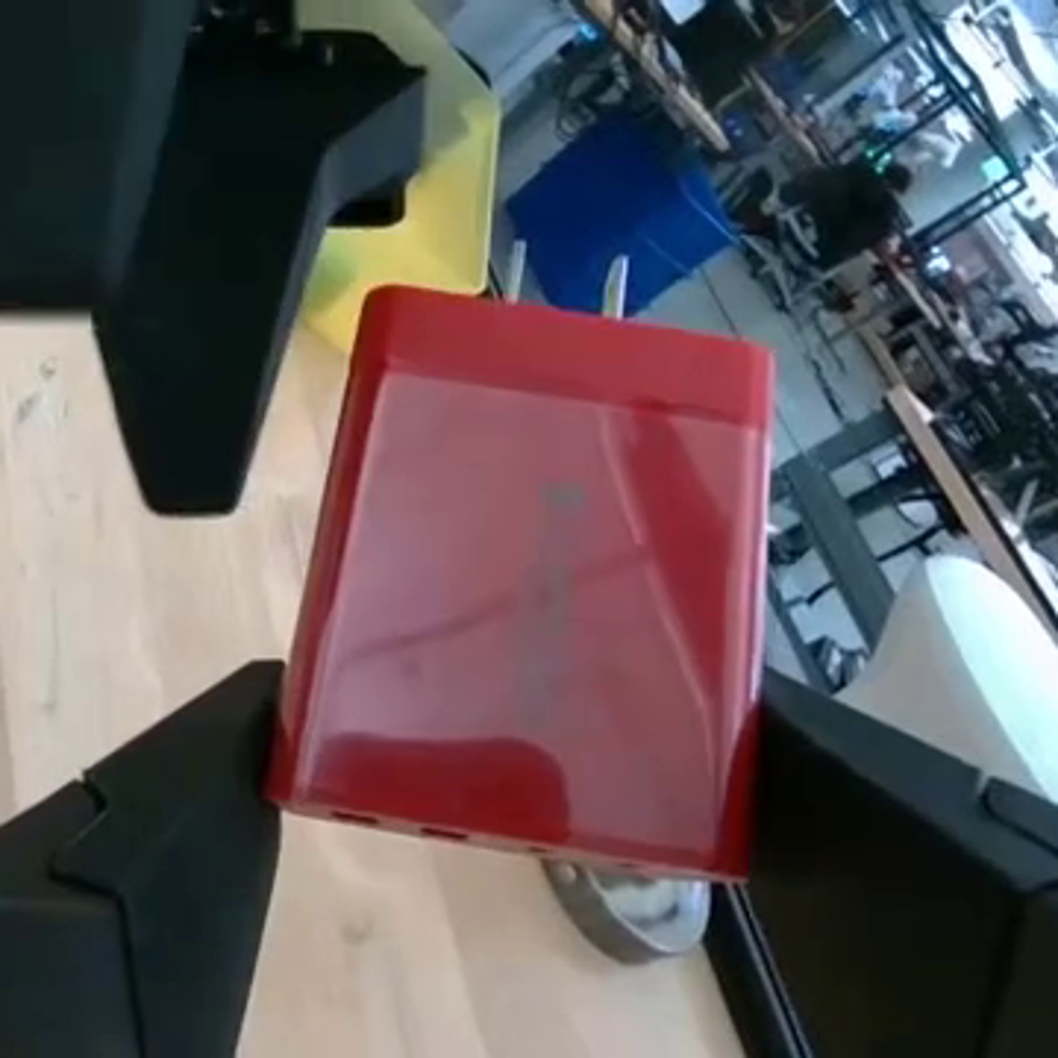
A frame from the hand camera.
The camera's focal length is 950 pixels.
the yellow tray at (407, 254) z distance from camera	39.2 centimeters
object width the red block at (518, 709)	4.4 centimeters
